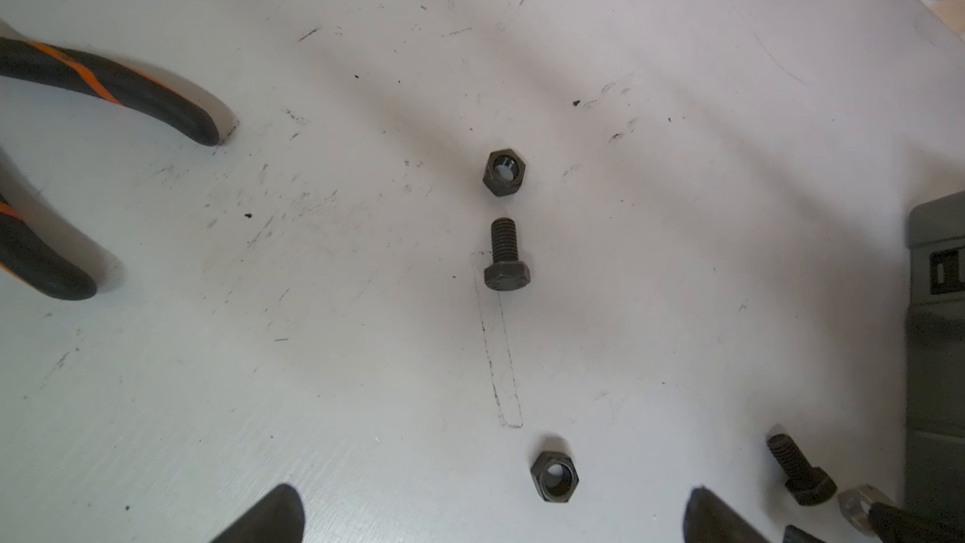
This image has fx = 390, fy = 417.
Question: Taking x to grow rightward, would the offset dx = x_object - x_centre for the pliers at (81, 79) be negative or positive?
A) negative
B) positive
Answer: A) negative

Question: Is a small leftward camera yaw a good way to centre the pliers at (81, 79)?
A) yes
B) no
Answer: A) yes

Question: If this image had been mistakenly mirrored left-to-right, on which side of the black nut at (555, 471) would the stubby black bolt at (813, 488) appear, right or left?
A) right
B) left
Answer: B) left

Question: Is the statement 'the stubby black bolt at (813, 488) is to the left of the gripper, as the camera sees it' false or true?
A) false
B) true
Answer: A) false

